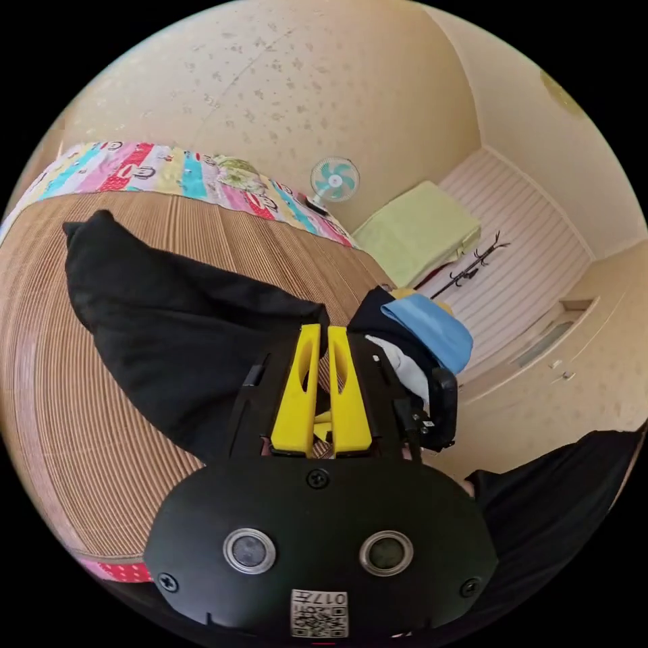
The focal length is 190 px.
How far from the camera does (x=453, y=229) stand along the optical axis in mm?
1633

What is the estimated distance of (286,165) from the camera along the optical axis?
1.10 metres

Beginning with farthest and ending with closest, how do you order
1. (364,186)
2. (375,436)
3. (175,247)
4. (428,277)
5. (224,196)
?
(428,277) → (364,186) → (224,196) → (175,247) → (375,436)

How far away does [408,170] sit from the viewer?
1.55 m

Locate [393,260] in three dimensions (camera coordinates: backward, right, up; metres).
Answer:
(-2.001, 0.750, 0.789)

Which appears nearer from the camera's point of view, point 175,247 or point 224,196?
point 175,247

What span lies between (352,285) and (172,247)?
0.69 m

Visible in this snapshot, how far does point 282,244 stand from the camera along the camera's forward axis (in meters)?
0.66

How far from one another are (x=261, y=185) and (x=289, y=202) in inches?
9.03

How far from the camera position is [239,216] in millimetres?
590

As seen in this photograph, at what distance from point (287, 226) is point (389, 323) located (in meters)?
0.65

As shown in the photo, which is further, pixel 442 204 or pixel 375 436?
pixel 442 204

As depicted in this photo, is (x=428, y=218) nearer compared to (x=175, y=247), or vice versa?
(x=175, y=247)

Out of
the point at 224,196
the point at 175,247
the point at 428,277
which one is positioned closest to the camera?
the point at 175,247

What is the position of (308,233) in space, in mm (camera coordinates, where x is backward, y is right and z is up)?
(-890, -94, 492)

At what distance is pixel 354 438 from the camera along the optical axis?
6.4cm

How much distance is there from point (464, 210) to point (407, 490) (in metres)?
2.56

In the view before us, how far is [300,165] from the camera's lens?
1145mm

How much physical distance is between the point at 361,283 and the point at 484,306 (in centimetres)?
204.9

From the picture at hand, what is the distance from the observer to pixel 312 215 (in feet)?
3.82

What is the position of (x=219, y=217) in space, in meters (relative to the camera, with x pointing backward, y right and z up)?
(-0.507, -0.356, 0.376)

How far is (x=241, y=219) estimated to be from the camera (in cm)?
58.3

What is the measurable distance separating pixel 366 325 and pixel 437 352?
20.2cm
